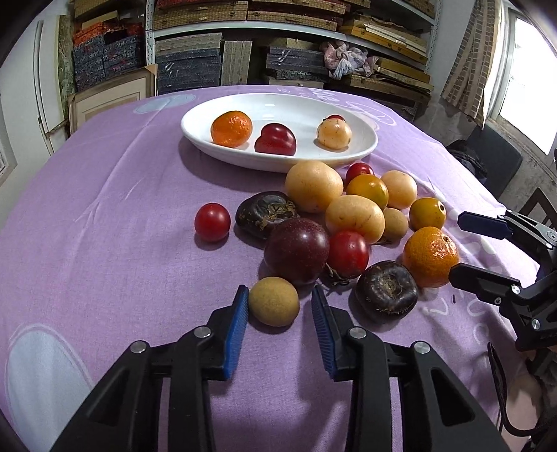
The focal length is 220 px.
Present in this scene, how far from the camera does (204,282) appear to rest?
0.441 feet

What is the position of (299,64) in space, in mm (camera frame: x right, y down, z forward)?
(125, -992, 1069)

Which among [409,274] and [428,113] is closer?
[409,274]

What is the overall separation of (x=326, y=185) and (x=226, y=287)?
0.101 meters

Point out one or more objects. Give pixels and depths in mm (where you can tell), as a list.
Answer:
- small tan round fruit (274, 301): 108 mm
- white oval plate (194, 128)
- purple passion fruit (297, 250): 117 mm

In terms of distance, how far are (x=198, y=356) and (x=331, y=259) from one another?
0.093m

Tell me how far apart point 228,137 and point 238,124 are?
0.059 feet

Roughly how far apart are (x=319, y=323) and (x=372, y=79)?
1.496 metres

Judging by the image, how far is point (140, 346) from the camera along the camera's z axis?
62mm

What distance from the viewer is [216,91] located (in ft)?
1.632

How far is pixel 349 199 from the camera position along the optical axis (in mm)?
146

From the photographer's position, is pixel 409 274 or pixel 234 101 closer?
pixel 409 274

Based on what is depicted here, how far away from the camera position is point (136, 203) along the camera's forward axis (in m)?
0.179

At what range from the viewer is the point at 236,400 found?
86mm

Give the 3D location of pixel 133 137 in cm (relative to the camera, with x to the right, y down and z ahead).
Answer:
(-24.1, -15.1, 28.5)

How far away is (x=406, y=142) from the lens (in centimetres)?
37.2

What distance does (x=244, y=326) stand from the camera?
106mm

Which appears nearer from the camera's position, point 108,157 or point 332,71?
point 108,157
